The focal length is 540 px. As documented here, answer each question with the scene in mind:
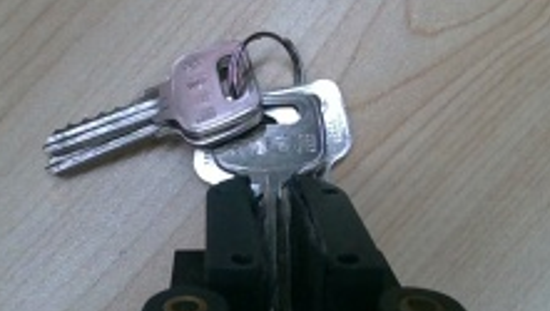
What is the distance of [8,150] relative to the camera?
12.2 centimetres

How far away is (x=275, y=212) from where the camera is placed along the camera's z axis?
10.4 centimetres

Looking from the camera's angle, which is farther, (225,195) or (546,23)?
(546,23)

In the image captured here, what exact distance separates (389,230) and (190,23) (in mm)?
68

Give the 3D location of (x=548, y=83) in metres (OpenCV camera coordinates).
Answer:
(0.064, -0.017, 0.136)

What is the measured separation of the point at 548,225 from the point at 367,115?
0.048m

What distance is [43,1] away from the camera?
0.423ft

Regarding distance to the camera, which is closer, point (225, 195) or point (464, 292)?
point (225, 195)

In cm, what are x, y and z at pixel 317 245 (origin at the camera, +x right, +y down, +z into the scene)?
(0.6, 1.4, 8.2)

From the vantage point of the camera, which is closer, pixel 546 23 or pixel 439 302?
pixel 439 302

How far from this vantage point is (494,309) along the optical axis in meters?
0.126

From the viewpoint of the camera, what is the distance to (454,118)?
132 millimetres

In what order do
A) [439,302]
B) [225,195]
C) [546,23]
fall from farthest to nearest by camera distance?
[546,23], [225,195], [439,302]

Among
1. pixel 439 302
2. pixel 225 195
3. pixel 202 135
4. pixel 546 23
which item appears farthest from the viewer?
pixel 546 23

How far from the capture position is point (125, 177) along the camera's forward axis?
124mm

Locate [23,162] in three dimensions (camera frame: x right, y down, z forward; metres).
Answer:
(-0.060, 0.002, 0.122)

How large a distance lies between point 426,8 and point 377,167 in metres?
0.041

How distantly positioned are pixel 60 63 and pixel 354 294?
9.1 centimetres

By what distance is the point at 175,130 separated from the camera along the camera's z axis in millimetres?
123

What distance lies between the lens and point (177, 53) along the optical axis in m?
0.130

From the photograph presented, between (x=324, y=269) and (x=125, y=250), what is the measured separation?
61mm

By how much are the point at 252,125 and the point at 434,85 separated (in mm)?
50

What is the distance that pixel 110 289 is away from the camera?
4.70 inches
